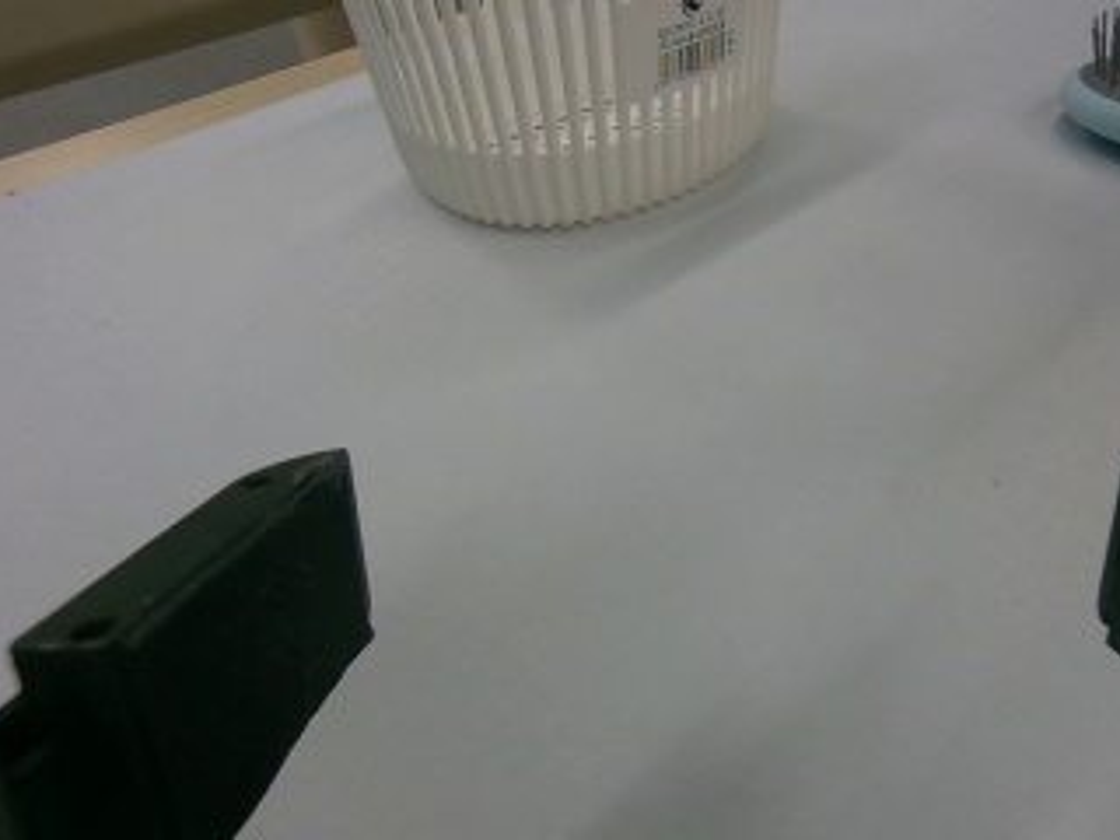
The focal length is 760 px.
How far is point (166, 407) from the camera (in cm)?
21.9
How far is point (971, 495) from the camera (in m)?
0.185
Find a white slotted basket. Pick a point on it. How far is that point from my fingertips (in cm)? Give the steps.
Where the fingertips would meet: at (741, 463), depth ≈ 11.2 cm
White slotted basket: at (575, 106), depth ≈ 23.6 cm
Forward = object depth − fingertip depth = 23.6 − 11.2 = 12.4 cm
Right of the fingertips ≈ -4.0 cm
Down from the fingertips ≈ -10.4 cm
Distance = √(forward² + right² + down²) = √(12.4² + (-4.0)² + (-10.4)²) = 16.7 cm
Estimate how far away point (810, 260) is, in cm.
25.5
